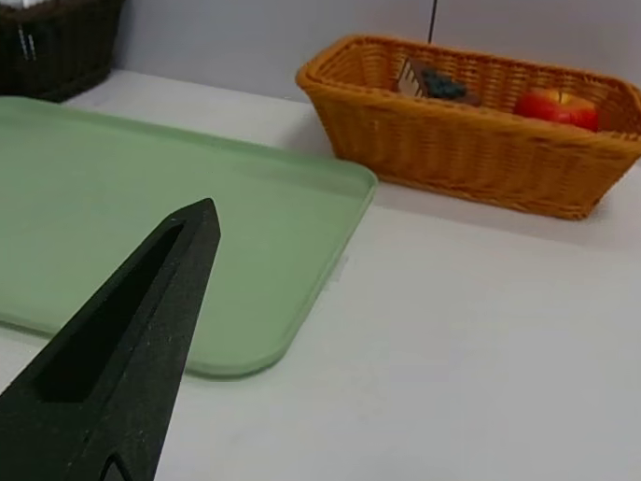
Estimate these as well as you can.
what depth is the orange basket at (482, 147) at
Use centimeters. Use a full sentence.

In camera coordinates, the orange basket at (482, 147) has a depth of 46 centimeters.

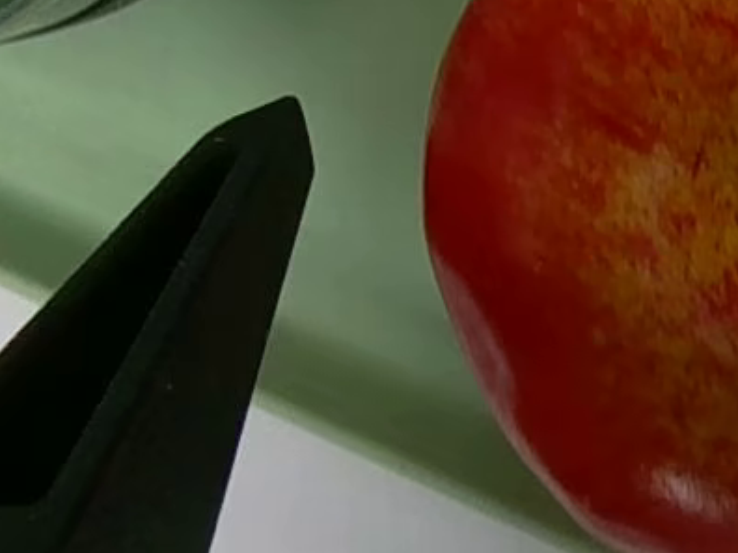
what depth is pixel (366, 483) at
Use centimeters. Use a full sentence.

In camera coordinates, pixel (366, 483) has a depth of 19 centimeters.

